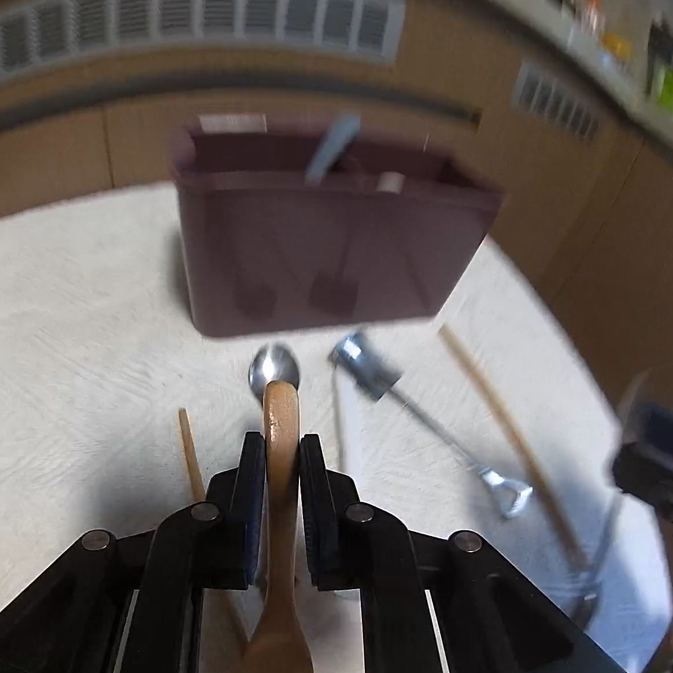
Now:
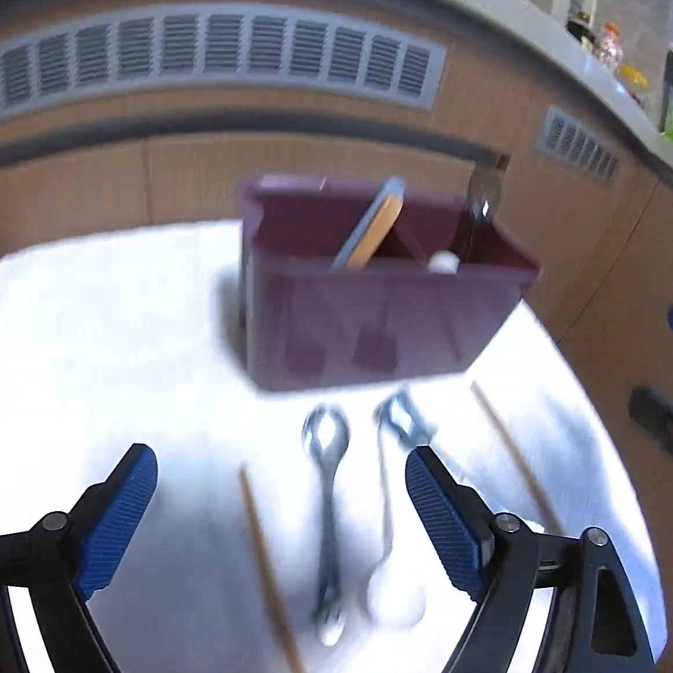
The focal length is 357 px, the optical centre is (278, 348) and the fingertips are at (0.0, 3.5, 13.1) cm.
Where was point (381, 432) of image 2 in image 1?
[336, 375]
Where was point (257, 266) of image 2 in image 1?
[180, 191]
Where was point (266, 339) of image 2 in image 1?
[201, 273]
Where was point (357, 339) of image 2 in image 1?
[312, 283]
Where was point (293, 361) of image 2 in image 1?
[237, 302]
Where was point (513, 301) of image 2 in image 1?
[477, 233]
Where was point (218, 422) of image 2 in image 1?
[159, 369]
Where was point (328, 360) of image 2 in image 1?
[278, 302]
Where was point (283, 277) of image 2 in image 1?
[205, 199]
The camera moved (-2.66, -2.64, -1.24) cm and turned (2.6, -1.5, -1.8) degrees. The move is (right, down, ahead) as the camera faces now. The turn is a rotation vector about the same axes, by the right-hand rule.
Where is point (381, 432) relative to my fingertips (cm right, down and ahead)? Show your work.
Match in image 1: (336, 375)
Lens distortion: too large to triangulate
Estimated depth ≈ 21.6 cm
Right of the camera ≈ 6.5 cm
Down from the camera ≈ 5.3 cm
From the fingertips = (right, down, depth) − fingertips = (6.5, 5.3, 21.6) − (0.0, 3.5, 13.1) = (6.5, 1.8, 8.5) cm
Between the fingers? no
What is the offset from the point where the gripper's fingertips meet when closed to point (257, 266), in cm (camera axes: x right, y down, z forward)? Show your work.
Match in image 1: (180, 191)
Lens distortion: too large to triangulate
Estimated depth ≈ 15.2 cm
Right of the camera = (x − centre x) × depth ÷ focal length = (257 − 278) × 15.2 ÷ 357 = -0.9 cm
Down from the camera = (y − centre y) × depth ÷ focal length = (266 − 348) × 15.2 ÷ 357 = -3.5 cm
From the fingertips = (right, down, depth) − fingertips = (-0.9, -3.5, 15.2) − (0.0, 3.5, 13.1) = (-0.9, -7.0, 2.1) cm
Between the fingers? no
